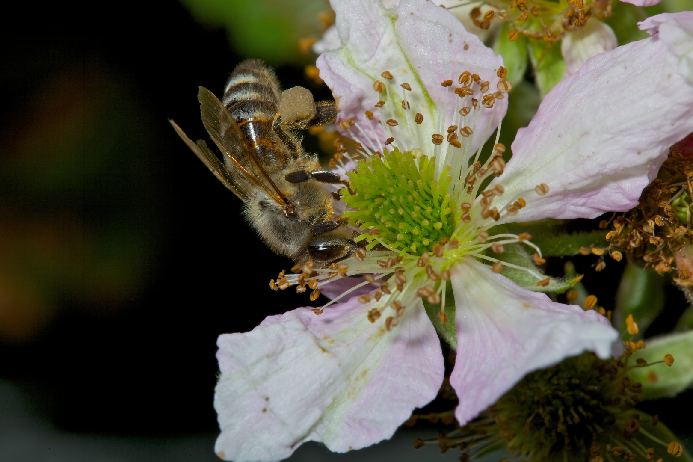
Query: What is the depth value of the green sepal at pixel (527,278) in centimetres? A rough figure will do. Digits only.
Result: 5
